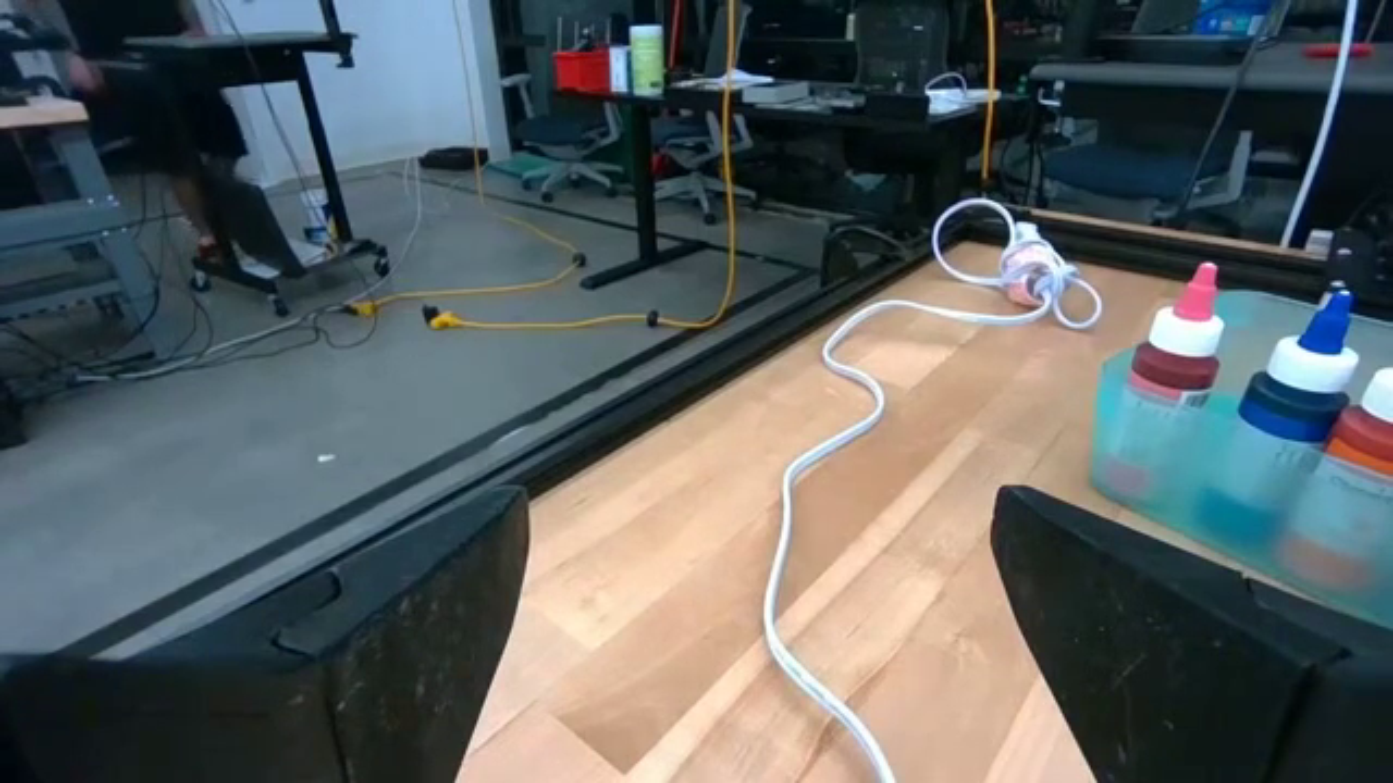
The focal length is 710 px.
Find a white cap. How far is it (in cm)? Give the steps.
Position in the image: (1187, 338)
Opposite edges: (1153, 327), (1219, 339)
Apparent size = sqrt((1219 - 1153)^2 + (339 - 327)^2) = 67 px
Real size: about 2.9 cm
Depth = focal length * real size / apparent size = 710 * 2.9 / 67 = 30.7 cm
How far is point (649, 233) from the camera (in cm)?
312.0
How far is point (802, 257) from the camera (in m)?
3.222
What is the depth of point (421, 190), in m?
4.295
